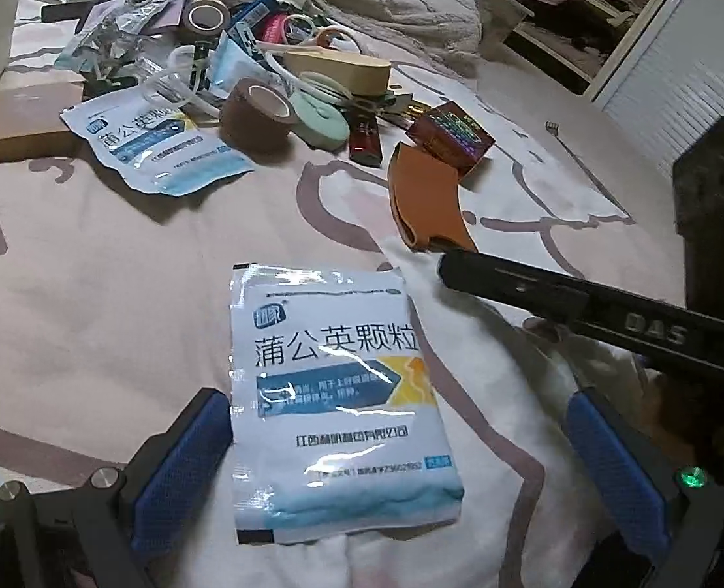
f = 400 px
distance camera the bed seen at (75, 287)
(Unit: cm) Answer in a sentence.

Seen from the camera, the bed seen at (75, 287) lies at a depth of 11.7 cm.

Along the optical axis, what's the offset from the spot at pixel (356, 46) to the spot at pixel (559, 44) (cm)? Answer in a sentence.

With the spot at pixel (356, 46) set to zero depth, the spot at pixel (559, 44) sits at 82.5 cm.

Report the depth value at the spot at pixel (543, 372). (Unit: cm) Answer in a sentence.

The spot at pixel (543, 372) appears at a camera distance of 17.4 cm.

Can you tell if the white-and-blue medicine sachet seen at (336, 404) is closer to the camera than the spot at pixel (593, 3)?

yep

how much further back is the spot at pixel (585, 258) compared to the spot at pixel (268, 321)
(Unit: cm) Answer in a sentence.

The range offset of the spot at pixel (585, 258) beyond the spot at pixel (268, 321) is 13.6 cm.

